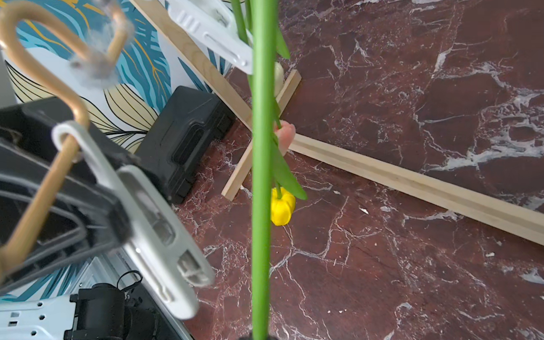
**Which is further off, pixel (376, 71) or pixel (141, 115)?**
Pixel (141, 115)

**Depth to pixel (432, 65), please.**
46.0 cm

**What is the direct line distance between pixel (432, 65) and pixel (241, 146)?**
35.1 cm

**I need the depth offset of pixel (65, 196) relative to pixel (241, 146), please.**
-50.0 cm

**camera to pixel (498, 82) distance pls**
40.1 cm

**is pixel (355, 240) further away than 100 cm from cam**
No

